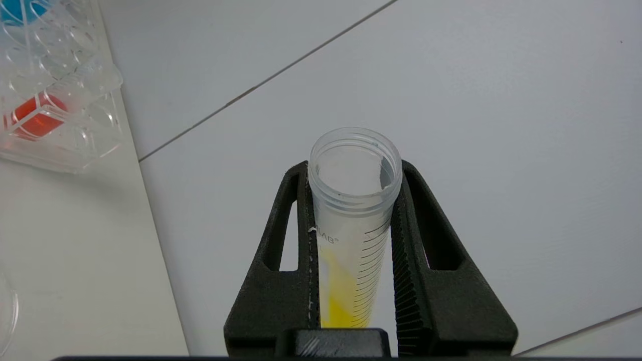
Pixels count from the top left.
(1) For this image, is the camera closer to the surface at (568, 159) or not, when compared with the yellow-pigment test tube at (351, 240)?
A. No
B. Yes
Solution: A
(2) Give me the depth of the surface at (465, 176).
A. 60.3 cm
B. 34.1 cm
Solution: B
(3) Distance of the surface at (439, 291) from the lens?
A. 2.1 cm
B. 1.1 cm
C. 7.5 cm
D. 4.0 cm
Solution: C
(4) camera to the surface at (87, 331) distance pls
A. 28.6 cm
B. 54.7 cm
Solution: A
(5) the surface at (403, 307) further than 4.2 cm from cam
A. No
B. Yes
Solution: B
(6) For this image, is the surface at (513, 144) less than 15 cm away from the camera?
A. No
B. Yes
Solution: A
